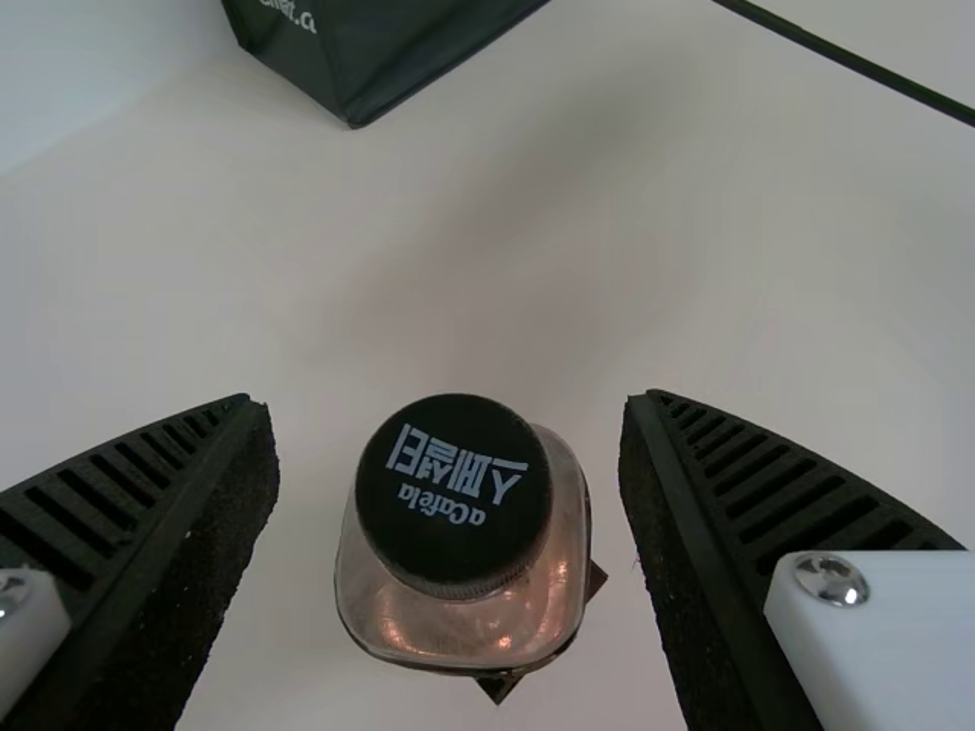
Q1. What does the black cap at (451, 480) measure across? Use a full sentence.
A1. The real width of the black cap at (451, 480) is roughly 3.8 cm.

